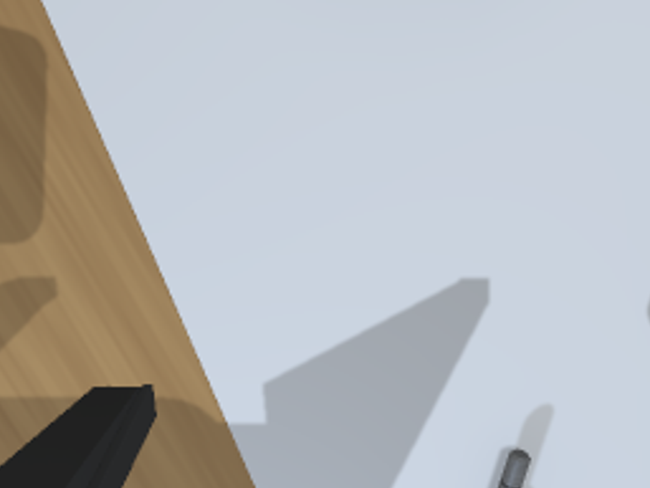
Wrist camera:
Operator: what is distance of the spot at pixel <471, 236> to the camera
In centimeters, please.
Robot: 25 cm.
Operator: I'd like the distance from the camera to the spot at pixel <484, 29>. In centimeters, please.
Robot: 24 cm.
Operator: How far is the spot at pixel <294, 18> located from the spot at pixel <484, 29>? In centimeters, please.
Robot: 5 cm.
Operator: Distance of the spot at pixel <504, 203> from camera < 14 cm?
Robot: No.
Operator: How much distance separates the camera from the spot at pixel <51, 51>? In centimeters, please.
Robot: 25 cm.
